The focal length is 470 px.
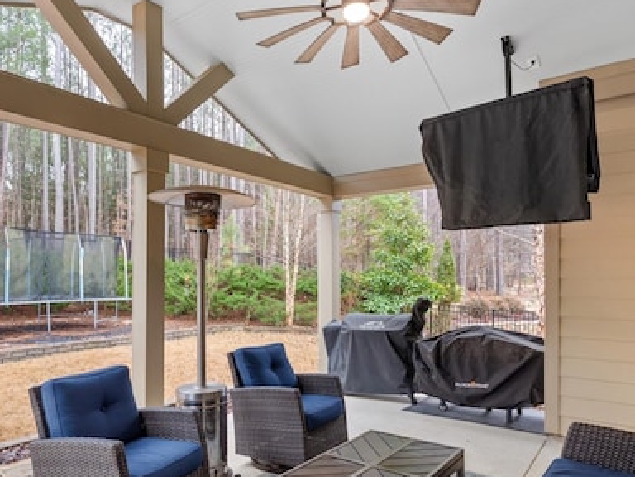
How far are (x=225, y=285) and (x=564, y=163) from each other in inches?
259

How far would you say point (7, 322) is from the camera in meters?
4.93

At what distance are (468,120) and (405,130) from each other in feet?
5.59

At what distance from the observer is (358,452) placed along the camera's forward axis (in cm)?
251

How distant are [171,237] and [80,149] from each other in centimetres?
221

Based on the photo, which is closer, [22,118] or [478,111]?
[22,118]

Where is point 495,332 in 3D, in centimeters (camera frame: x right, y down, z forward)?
(187, 101, 502)

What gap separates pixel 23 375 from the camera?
189 inches

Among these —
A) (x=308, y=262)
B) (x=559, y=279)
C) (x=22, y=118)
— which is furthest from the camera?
(x=308, y=262)

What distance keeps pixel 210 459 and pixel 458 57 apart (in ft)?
13.1

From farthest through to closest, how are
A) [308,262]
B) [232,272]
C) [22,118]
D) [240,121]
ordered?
[308,262] > [232,272] > [240,121] > [22,118]

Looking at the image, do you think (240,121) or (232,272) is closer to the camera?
(240,121)

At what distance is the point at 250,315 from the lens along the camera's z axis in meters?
9.25

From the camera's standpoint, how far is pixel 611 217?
425 centimetres

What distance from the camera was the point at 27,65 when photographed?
4.75 metres

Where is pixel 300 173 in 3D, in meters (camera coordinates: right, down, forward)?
(-0.23, -0.79, 5.91)

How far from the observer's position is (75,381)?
2.52 metres

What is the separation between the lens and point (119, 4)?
404cm

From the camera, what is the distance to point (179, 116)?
13.9ft

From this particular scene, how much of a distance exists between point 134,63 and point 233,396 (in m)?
2.90

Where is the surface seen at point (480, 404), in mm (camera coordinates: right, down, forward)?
(1637, 1693, 4714)

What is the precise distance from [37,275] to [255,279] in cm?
468

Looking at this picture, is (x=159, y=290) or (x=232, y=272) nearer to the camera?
(x=159, y=290)
